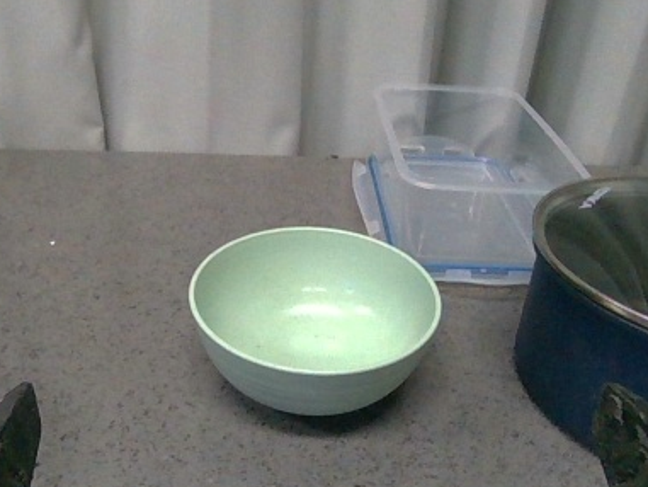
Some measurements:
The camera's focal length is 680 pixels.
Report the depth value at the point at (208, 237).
21.6 inches.
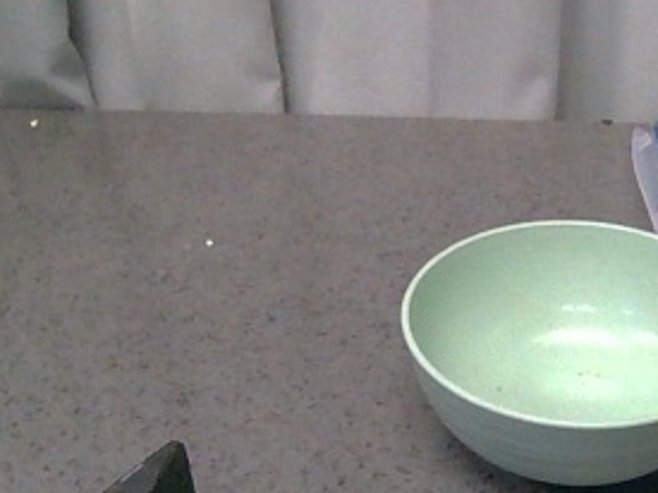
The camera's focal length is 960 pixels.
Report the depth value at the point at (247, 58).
27.5 inches.
